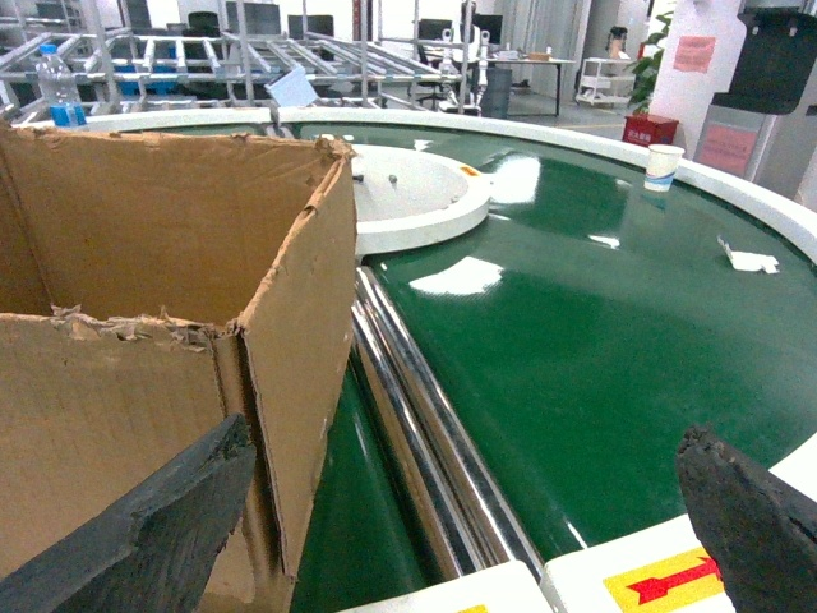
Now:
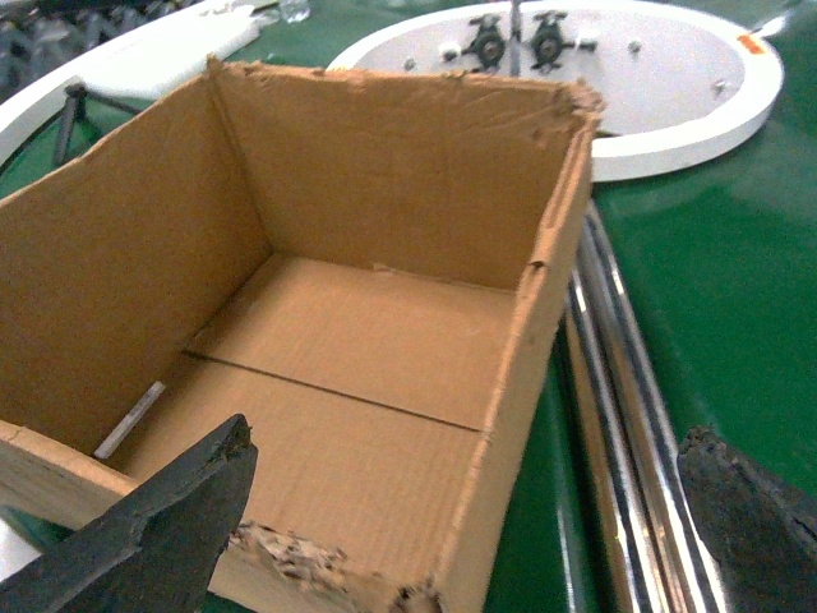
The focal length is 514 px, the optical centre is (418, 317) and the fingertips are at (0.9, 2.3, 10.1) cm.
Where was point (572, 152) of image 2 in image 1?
[334, 169]
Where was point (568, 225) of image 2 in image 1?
[335, 196]
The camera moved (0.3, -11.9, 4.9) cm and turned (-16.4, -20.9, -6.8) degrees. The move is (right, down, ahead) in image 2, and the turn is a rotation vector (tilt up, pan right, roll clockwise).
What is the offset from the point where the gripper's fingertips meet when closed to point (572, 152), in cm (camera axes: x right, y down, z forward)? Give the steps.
Match in image 1: (334, 169)
Lens distortion: small
With the camera's turn undone = (334, 169) rotated by (16.4, 20.9, 6.8) degrees = (557, -14)
Shift in y = -14 − 152 = -166 px
Pixels from centre = -14 − 317 = -331 px
Depth = (focal length × move down − pixels from centre × move ahead) ÷ shift = (514 × (-11.9) − (-331) × 4.9) ÷ (-166) = (-6116.6 − (-1621.9)) ÷ (-166) = -4494.7 ÷ (-166) = 27.1 cm
Right of the camera = (x − centre x) × depth ÷ focal length = (572 − 418) × 27.1 ÷ 514 = 8.1 cm
Down from the camera = (y − centre y) × depth ÷ focal length = (152 − 317) × 27.1 ÷ 514 = -8.7 cm
Offset = (right, down, depth) − fingertips = (8.1, -8.7, 27.1) − (0.9, 2.3, 10.1) = (7.2, -11.0, 17.0) cm
Between the fingers? no
